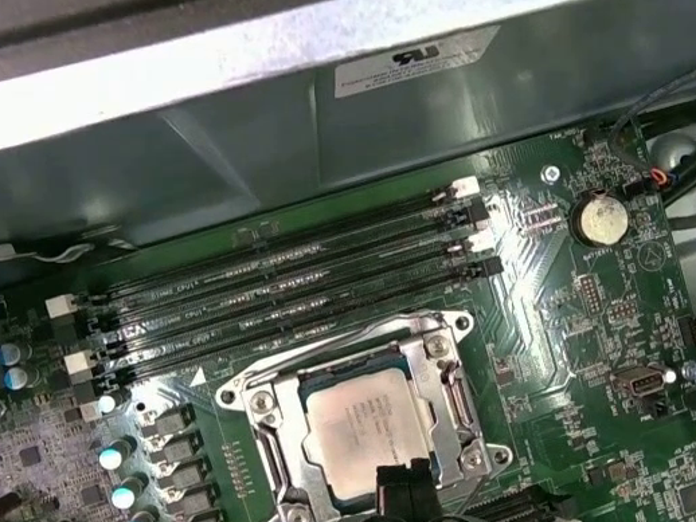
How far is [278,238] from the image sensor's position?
204 mm

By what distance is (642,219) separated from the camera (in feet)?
0.700

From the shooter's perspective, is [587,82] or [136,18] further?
[587,82]

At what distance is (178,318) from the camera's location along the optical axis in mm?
202

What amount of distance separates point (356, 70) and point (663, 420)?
7.87 inches

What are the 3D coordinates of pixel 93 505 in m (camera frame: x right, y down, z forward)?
(-0.095, 0.091, 0.199)

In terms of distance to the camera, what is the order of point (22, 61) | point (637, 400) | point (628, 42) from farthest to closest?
point (637, 400)
point (628, 42)
point (22, 61)

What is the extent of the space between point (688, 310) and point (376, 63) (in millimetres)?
189

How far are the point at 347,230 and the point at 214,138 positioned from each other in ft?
0.317

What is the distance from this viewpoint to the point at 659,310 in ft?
0.697

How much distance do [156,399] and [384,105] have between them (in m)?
0.143

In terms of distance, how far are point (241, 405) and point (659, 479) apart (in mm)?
173

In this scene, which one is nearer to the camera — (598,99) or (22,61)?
(22,61)

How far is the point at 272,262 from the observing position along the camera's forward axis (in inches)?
8.01

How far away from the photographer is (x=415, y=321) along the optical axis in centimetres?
20.4

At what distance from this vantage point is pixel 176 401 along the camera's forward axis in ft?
0.660

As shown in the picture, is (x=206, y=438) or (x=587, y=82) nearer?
(x=587, y=82)

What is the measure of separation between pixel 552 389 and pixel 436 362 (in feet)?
0.168

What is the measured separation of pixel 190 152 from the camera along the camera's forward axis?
0.119 metres

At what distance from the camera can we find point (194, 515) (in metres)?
0.197

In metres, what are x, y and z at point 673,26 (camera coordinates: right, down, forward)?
(0.078, -0.056, 0.124)

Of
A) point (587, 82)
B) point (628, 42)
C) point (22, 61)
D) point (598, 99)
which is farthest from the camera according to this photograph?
point (598, 99)

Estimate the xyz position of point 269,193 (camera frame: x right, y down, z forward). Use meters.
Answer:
(-0.026, -0.022, 0.181)
